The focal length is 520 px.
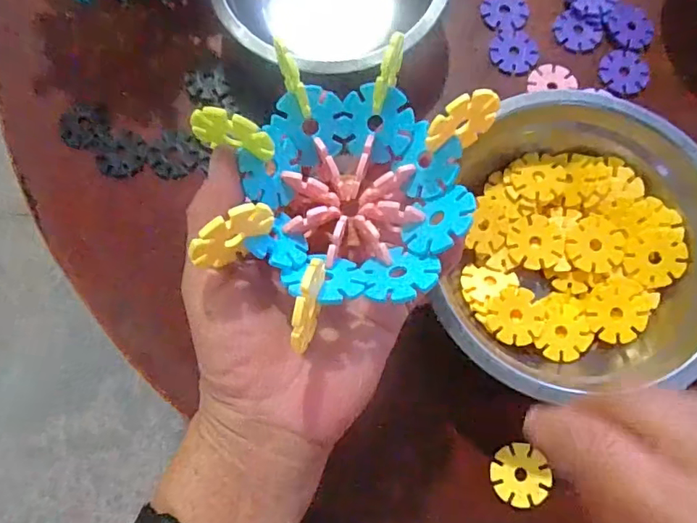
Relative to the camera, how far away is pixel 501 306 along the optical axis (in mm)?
290

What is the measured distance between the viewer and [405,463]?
0.291 m

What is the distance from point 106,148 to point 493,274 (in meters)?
0.251

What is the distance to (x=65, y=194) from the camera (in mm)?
320

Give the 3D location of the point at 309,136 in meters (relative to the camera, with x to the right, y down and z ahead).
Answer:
(-0.017, -0.053, 0.219)

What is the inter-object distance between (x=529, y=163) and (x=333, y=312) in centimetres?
16.5

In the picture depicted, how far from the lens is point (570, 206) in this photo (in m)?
0.310

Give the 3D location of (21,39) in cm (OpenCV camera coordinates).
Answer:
(-21.2, -14.4, 33.9)

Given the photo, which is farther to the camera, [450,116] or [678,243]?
[678,243]

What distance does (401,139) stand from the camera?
221 mm

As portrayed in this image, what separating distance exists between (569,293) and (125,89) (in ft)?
0.990

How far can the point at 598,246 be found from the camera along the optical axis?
297 millimetres

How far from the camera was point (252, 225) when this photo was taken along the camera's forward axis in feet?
0.603

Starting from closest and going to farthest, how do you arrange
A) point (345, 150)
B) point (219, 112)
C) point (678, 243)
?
point (219, 112) < point (345, 150) < point (678, 243)

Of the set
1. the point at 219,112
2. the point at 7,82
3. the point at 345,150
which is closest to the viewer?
the point at 219,112

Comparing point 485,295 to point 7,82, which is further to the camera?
point 7,82

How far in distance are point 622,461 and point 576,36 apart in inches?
11.25

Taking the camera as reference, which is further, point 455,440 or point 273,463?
point 455,440

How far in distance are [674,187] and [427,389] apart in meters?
0.178

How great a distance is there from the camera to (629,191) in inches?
11.75

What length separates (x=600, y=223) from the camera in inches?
11.80

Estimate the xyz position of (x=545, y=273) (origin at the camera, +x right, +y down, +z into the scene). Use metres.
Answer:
(0.115, 0.007, 0.303)

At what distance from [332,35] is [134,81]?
22.8 centimetres
